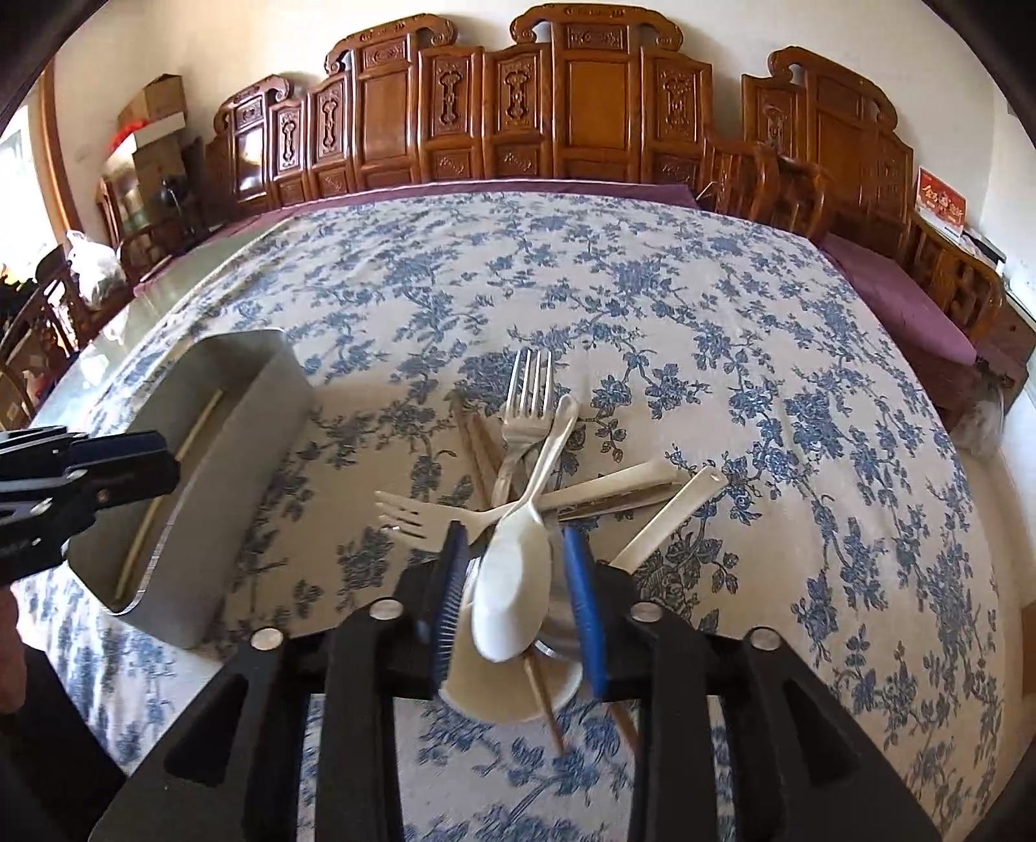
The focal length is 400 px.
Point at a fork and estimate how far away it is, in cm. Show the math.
Position in the image: (526, 413)
Opposite edges: (502, 427), (547, 432)
Span in the image = sqrt((547 - 502)^2 + (432 - 427)^2) = 45 px
Real span ≈ 2.5 cm
Depth = focal length * real span / span in the image = 400 * 2.5 / 45 = 22.2 cm
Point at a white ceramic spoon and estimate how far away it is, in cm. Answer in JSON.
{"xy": [512, 586], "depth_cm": 13.3}
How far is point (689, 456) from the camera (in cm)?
21.1
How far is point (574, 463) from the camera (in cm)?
21.2
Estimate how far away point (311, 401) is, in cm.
24.8
